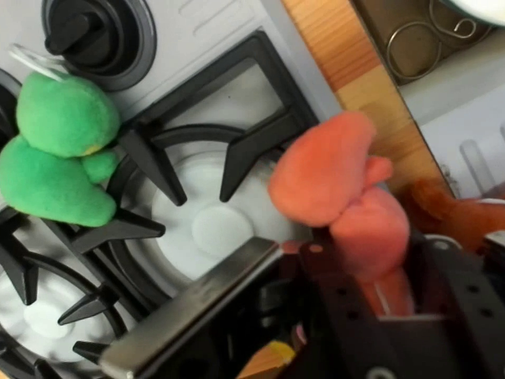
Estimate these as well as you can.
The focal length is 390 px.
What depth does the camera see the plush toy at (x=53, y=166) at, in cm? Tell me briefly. The plush toy at (x=53, y=166) has a depth from the camera of 15.3 centimeters.
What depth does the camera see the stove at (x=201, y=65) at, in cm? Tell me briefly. The stove at (x=201, y=65) has a depth from the camera of 16.4 centimeters.
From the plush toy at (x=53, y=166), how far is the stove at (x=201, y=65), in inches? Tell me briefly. Straight-line distance, the plush toy at (x=53, y=166) to the stove at (x=201, y=65): 2.8 inches.
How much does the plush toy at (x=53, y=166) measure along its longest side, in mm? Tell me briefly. The longest side of the plush toy at (x=53, y=166) is approximately 59 millimeters.
